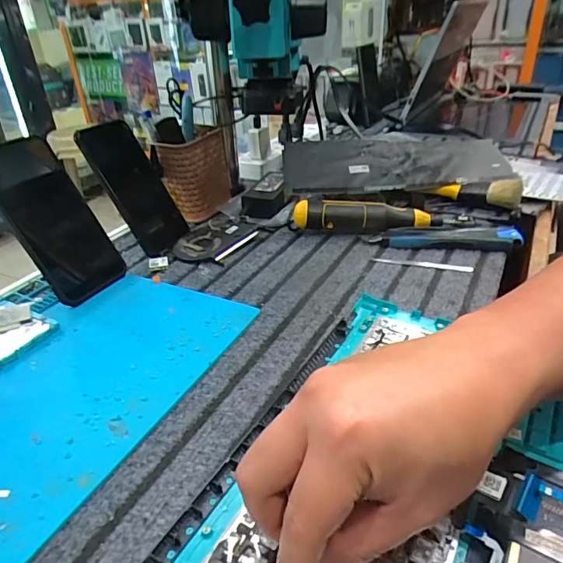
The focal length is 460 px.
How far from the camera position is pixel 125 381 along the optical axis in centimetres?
35.9

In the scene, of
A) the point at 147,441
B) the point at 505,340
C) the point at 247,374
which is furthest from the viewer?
the point at 247,374

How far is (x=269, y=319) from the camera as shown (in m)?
0.428

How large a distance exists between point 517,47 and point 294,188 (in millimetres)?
1518

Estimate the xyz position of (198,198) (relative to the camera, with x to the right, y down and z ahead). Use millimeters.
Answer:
(-110, -110, 610)

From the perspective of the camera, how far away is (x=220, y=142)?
618mm

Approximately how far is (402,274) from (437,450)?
0.994 ft

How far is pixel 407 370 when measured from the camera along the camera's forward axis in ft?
0.700

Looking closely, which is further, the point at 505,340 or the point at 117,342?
the point at 117,342

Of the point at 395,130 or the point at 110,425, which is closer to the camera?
the point at 110,425

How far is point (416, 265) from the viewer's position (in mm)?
495

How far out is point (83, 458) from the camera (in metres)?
0.301

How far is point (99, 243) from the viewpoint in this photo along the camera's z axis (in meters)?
0.492

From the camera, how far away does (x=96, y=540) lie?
0.258 metres

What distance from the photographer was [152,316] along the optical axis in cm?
43.6

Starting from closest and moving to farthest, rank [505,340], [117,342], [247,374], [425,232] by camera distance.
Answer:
[505,340] → [247,374] → [117,342] → [425,232]

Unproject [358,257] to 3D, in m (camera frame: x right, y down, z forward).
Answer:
(0.087, -0.028, 0.521)

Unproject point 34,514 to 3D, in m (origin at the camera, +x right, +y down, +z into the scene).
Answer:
(-0.145, 0.136, 0.268)

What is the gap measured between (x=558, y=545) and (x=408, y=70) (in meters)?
1.219

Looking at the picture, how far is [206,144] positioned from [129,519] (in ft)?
1.490

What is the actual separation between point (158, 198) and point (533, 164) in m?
0.588

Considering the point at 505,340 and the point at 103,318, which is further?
the point at 103,318

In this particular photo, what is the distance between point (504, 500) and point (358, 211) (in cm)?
37.6
